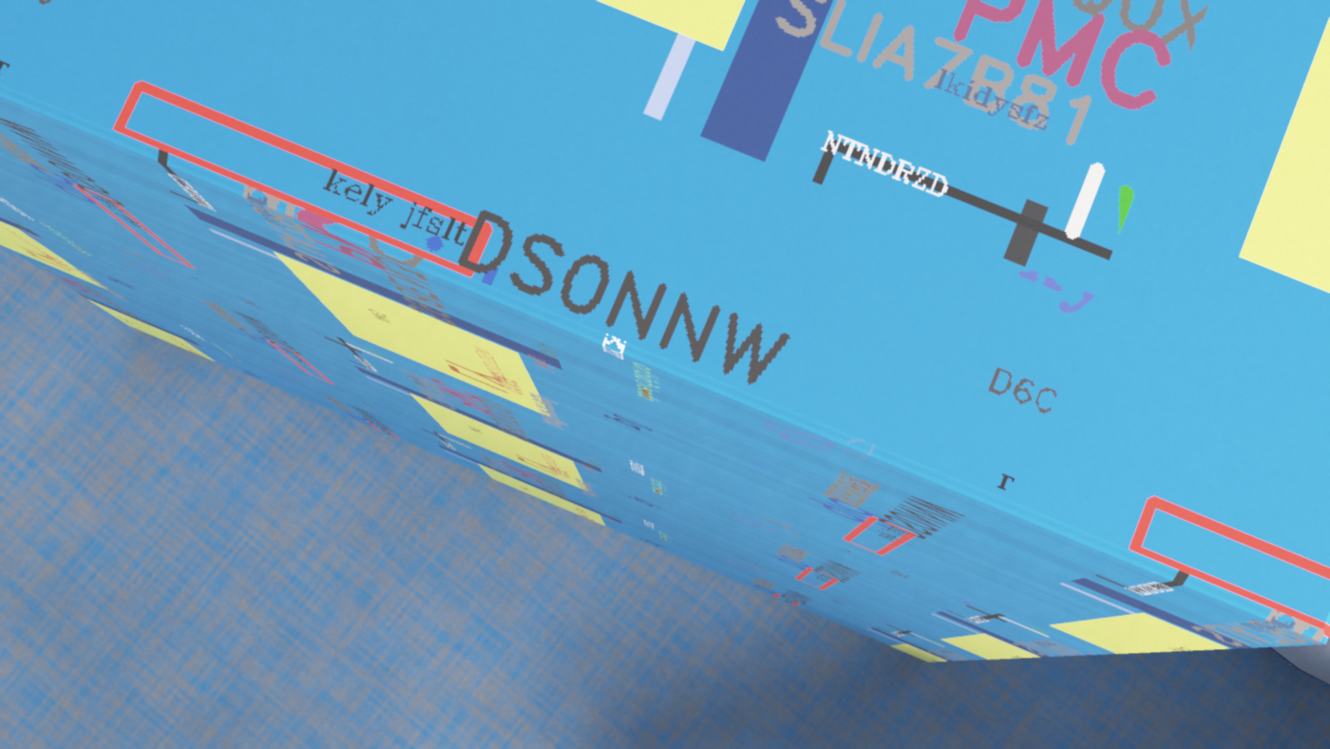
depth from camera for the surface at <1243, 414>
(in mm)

132

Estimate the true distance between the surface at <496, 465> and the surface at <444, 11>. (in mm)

173

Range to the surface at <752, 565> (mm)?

284

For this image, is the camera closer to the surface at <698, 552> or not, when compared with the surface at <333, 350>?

no

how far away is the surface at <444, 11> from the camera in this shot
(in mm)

137

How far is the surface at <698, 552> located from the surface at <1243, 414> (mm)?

181

